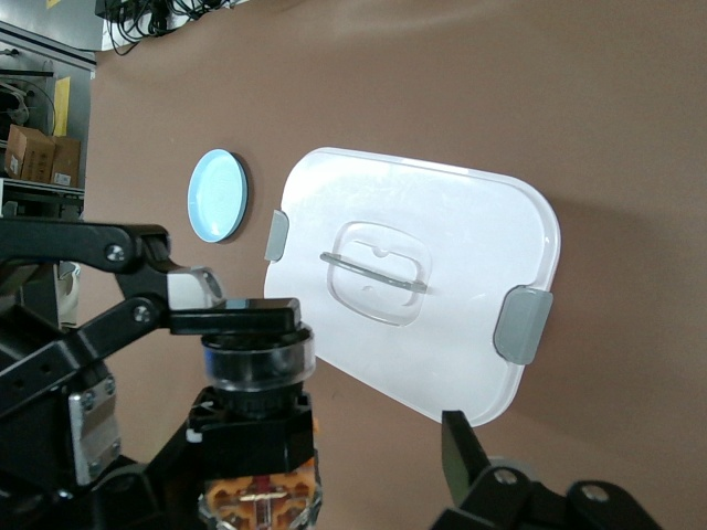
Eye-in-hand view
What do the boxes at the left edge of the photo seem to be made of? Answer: Brown cardboard
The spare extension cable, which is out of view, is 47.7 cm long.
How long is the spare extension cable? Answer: The spare extension cable is 47.7 cm long.
need distance the spot at (119, 272) to the point at (260, 454)
Roughly is fine. Don't use digits. Answer: eight centimetres
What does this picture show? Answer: A white lid with a handle and a small light blue round object sit on a brown surface, with black robotic parts in the foreground and boxes and cables in the background.
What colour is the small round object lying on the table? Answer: The small round object is light blue.
